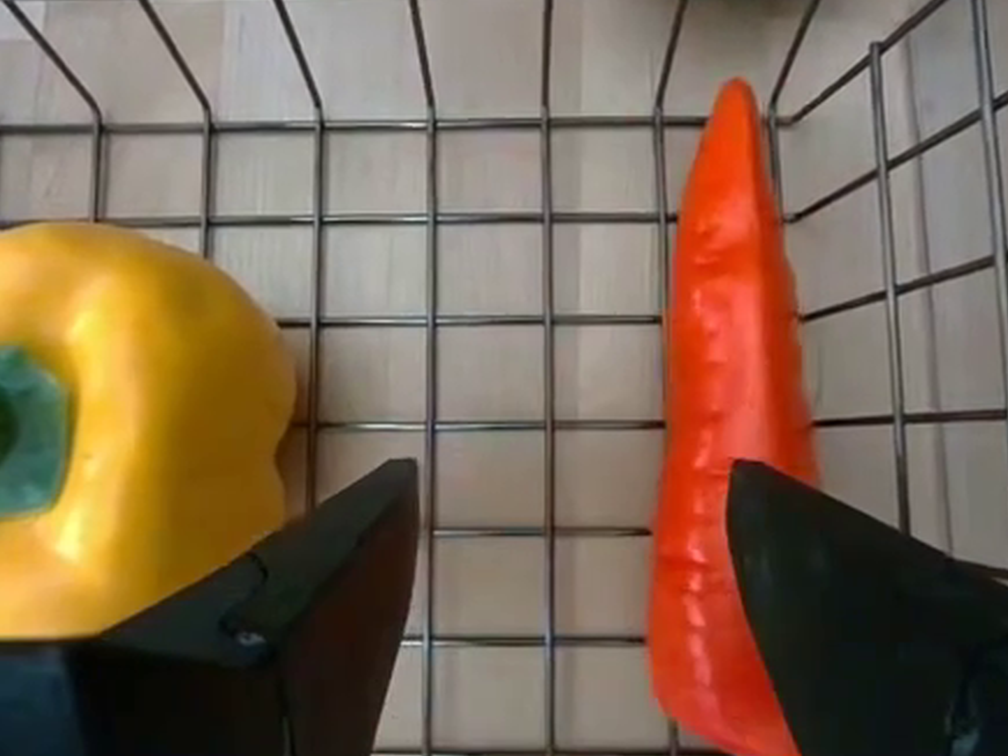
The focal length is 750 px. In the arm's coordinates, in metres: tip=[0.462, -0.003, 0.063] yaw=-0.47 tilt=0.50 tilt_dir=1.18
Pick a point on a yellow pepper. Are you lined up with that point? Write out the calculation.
Yellow pepper: pixel (28, 379)
Where the gripper would land: (568, 487)
Offset right in the picture ≈ -0.082 m
Offset up in the picture ≈ 0.017 m
Picture right, in the arm's axes = (cos(yaw), sin(yaw)) = (cos(-0.47), sin(-0.47)) = (0.892, -0.453)
Picture up, in the arm's axes = (-sin(yaw), cos(yaw)) = (0.453, 0.892)
Move = offset right · picture right + offset up · picture up = -0.082 · (0.892, -0.453) + 0.017 · (0.453, 0.892) = (-0.065, 0.052) m
New position = tip + move = (0.462, -0.003) + (-0.065, 0.052) = (0.397, 0.049) m
Length of the move = √((-0.065)² + 0.052²) = 0.083 m
Lined up (within 0.02 m)? 0.083 ≥ 0.02, so no
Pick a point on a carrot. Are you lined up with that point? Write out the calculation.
Carrot: pixel (740, 409)
Where the gripper would land: (568, 487)
Offset right in the picture ≈ 0.035 m
Offset up in the picture ≈ 0.015 m
Picture right, in the arm's axes = (cos(yaw), sin(yaw)) = (cos(-0.47), sin(-0.47)) = (0.892, -0.453)
Picture up, in the arm's axes = (-sin(yaw), cos(yaw)) = (0.453, 0.892)
Move = offset right · picture right + offset up · picture up = 0.035 · (0.892, -0.453) + 0.015 · (0.453, 0.892) = (0.038, -0.002) m
New position = tip + move = (0.462, -0.003) + (0.038, -0.002) = (0.500, -0.005) m
Length of the move = √(0.038² + (-0.002)²) = 0.038 m
Lined up (within 0.02 m)? 0.038 ≥ 0.02, so no
